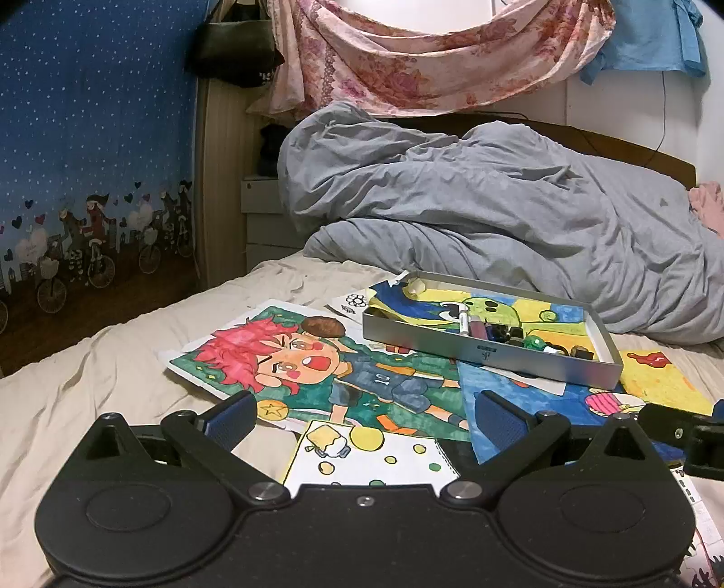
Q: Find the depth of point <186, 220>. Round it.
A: 101 centimeters
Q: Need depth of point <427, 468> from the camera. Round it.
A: 24 centimeters
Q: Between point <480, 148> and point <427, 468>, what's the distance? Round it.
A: 82 centimeters
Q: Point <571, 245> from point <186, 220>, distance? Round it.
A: 112 centimeters
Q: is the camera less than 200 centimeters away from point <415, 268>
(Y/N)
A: Y
